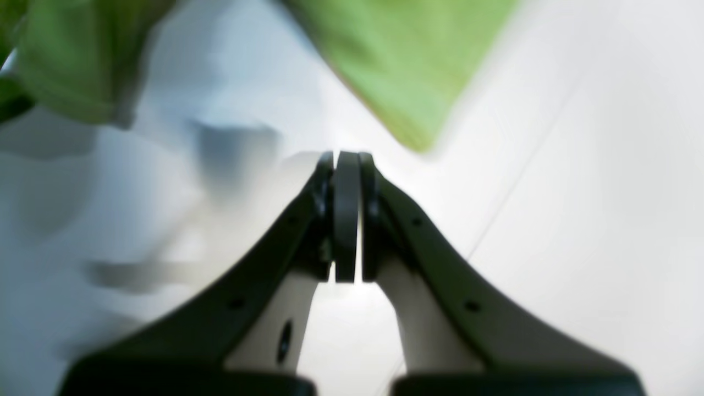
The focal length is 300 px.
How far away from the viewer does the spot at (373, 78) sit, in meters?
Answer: About 0.144 m.
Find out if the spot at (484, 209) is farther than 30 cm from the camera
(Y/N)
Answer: N.
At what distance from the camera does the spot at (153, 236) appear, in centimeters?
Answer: About 14.7 cm.
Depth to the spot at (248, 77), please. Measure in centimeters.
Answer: About 13.5 cm.
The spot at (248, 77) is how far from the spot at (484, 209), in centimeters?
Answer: About 14.3 cm.
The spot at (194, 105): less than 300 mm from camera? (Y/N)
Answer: Y.
